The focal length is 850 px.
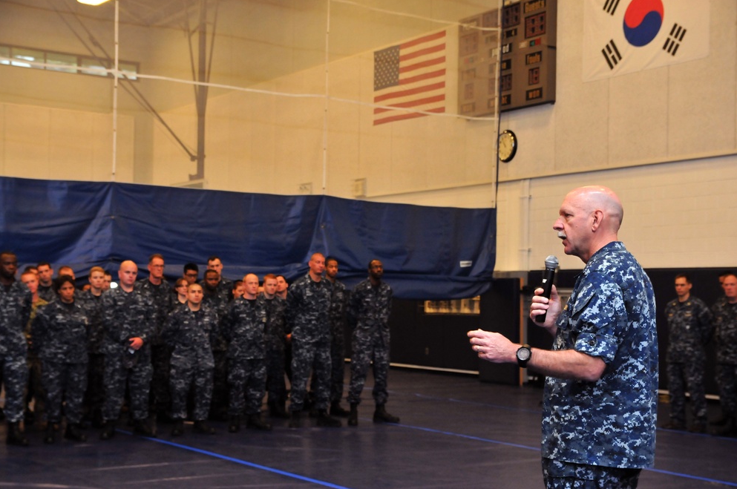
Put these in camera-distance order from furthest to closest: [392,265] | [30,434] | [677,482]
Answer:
1. [392,265]
2. [30,434]
3. [677,482]

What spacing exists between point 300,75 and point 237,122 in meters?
1.18

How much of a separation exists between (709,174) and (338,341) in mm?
5155

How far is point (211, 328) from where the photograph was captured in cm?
835

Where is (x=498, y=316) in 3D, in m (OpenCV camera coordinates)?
(2.04, 1.13, 13.33)

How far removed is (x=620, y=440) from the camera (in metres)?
2.44

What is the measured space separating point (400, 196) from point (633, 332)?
9.23 metres

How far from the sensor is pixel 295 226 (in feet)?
34.3

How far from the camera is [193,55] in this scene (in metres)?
10.00

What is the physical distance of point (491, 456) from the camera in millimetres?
7176

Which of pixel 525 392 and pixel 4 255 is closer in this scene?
pixel 4 255

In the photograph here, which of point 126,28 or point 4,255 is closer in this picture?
point 4,255

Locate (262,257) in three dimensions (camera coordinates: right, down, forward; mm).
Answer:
(-1278, 161, 10212)

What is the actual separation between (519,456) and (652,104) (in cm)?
619

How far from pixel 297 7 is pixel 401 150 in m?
2.37

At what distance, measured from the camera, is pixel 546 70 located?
12.7 metres

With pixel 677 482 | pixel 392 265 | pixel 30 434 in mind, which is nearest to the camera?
pixel 677 482

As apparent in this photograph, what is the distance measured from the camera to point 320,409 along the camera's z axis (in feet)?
28.9

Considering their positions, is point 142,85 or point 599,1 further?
point 599,1

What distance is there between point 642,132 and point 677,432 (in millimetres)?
4543

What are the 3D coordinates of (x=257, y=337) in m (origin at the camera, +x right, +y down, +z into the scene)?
(-1.13, 0.95, 8.61)

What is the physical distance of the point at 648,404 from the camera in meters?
2.48

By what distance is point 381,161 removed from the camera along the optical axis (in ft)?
37.9
